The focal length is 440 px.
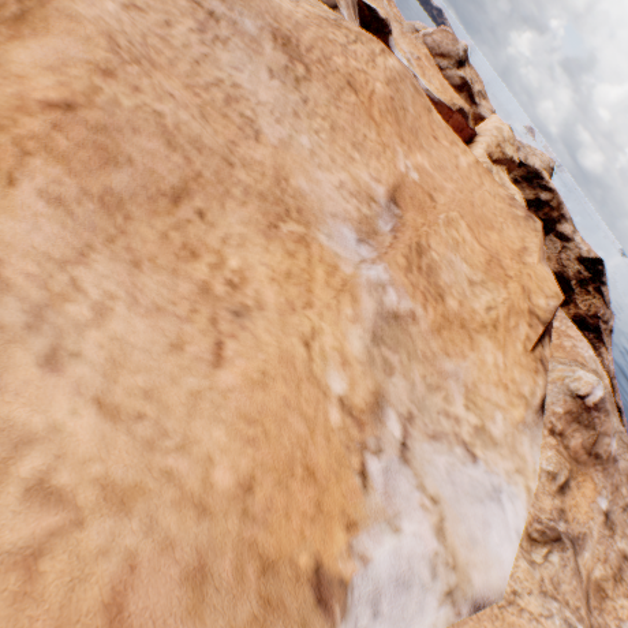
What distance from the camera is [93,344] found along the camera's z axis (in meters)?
2.73

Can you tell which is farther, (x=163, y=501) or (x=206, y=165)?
(x=206, y=165)

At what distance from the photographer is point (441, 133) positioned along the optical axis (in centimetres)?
948

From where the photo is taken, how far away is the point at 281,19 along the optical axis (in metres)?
7.00

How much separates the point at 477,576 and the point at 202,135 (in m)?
5.45

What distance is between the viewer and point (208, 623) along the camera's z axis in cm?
225

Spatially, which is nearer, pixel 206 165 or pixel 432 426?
pixel 206 165

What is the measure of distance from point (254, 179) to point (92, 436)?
382 cm

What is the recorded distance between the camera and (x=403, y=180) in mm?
7113

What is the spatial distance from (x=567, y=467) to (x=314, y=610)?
21846mm

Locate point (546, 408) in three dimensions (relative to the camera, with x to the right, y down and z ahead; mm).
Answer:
(11416, 4538, 21673)

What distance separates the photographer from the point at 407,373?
5519 millimetres

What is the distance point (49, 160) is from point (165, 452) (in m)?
2.54

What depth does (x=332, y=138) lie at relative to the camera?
645 cm

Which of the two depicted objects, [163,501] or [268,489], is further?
[268,489]

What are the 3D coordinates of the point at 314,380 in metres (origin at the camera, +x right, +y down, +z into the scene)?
(0.01, 0.61, 4.20)

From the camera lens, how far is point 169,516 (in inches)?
92.3

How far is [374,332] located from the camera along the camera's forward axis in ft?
17.6

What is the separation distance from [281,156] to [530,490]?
5.44 m

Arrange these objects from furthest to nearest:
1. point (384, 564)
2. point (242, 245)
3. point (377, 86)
point (377, 86), point (242, 245), point (384, 564)

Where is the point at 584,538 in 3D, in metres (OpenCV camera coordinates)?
(11.53, 9.42, 19.27)

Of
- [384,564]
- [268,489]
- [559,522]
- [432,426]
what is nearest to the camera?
[268,489]

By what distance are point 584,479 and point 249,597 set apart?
23443 mm
